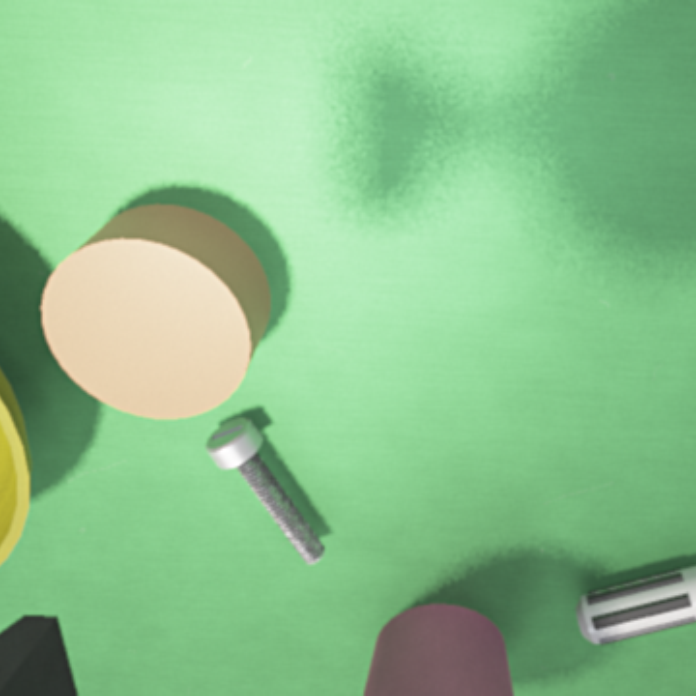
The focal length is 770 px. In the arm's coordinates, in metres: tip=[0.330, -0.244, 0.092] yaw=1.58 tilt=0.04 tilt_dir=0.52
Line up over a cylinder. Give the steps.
Cylinder: pixel (159, 312)
Where the gripper would land: (446, 298)
Error right in the picture ≈ -0.070 m
Error up in the picture ≈ 0.005 m
Picture right, in the arm's axes = (cos(yaw), sin(yaw)) = (cos(1.58), sin(1.58)) = (-0.009, 1.000)
Picture up, in the arm's axes = (-sin(yaw), cos(yaw)) = (-1.000, -0.009)
Move = error right * picture right + error up * picture up = -0.070 * (-0.009, 1.000) + 0.005 * (-1.000, -0.009) = (-0.004, -0.070) m
Target = tip + move = (0.330, -0.244) + (-0.004, -0.070) = (0.326, -0.314) m
Length of the move = sqrt((-0.004)^2 + (-0.070)^2) = 0.070 m
Lined up before moving (within 0.02 m)? 0.070 >= 0.02, so no
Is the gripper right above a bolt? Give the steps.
Bolt: pixel (242, 453)
Where the gripper would land: (446, 298)
Error right in the picture ≈ -0.056 m
Error up in the picture ≈ -0.046 m
Picture right, in the arm's axes = (cos(yaw), sin(yaw)) = (cos(1.58), sin(1.58)) = (-0.009, 1.000)
Picture up, in the arm's axes = (-sin(yaw), cos(yaw)) = (-1.000, -0.009)
Move = error right * picture right + error up * picture up = -0.056 * (-0.009, 1.000) + (-0.046) * (-1.000, -0.009) = (0.047, -0.056) m
Target = tip + move = (0.330, -0.244) + (0.047, -0.056) = (0.377, -0.300) m
Length of the move = sqrt(0.047^2 + (-0.056)^2) = 0.073 m
Lined up (within 0.02 m)? 0.073 >= 0.02, so no
